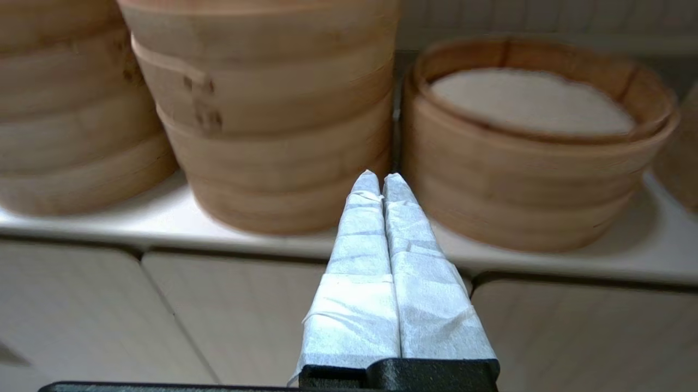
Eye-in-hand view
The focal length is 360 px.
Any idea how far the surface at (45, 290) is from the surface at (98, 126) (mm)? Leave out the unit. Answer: 302
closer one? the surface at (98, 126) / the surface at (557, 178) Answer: surface at (557, 178)
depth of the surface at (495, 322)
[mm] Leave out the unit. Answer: 436
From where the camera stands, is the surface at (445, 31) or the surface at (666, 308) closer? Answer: surface at (666, 308)
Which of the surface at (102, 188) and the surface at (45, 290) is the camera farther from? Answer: surface at (45, 290)
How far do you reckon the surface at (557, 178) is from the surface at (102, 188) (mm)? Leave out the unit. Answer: 515
